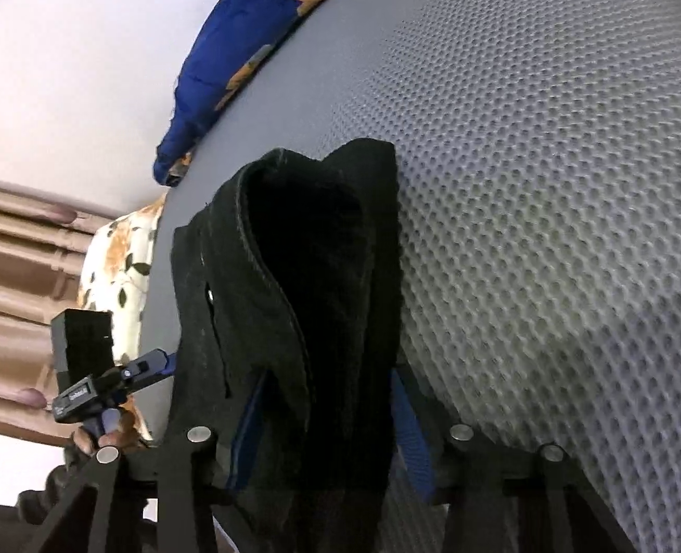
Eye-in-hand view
- What's the range from the camera to the spot at (455, 378)? [centimetres] Just the number.
= 10.5
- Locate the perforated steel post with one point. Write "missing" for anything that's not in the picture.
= missing
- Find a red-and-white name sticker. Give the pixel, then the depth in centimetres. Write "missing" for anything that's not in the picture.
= missing
- Where in the image can you see the cream floral pillow? Write "missing" for anything that's not in the picture.
= (121, 270)
